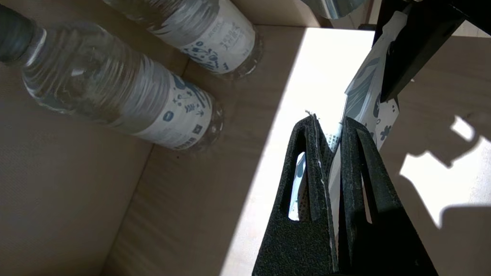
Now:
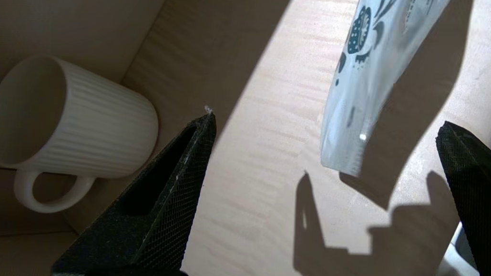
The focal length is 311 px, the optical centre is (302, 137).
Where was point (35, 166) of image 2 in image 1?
out of view
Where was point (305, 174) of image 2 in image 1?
out of view
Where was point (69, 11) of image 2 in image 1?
[40, 228]
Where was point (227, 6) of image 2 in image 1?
[196, 180]
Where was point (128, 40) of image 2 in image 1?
[106, 223]
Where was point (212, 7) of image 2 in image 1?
[183, 181]
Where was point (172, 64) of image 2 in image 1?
[150, 243]
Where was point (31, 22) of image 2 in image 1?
[0, 256]
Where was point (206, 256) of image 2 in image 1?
out of view
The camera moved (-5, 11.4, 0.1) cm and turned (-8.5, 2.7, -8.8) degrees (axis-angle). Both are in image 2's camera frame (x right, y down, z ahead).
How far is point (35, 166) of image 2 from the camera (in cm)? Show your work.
In image 1: out of view, so can't triangulate
Depth by eye ≈ 23.0 cm
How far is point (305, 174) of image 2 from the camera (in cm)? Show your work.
In image 1: out of view, so can't triangulate
Depth by eye ≈ 25.5 cm
